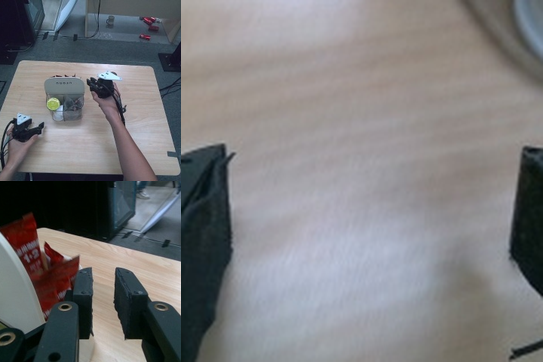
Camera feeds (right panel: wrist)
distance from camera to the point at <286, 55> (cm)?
13.5 centimetres
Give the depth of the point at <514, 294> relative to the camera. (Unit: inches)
4.5 inches
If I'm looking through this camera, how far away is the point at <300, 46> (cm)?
13.8 centimetres
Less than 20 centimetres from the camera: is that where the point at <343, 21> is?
yep
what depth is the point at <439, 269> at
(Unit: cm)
11.4 centimetres
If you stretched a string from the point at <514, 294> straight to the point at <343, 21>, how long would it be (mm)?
88 millimetres
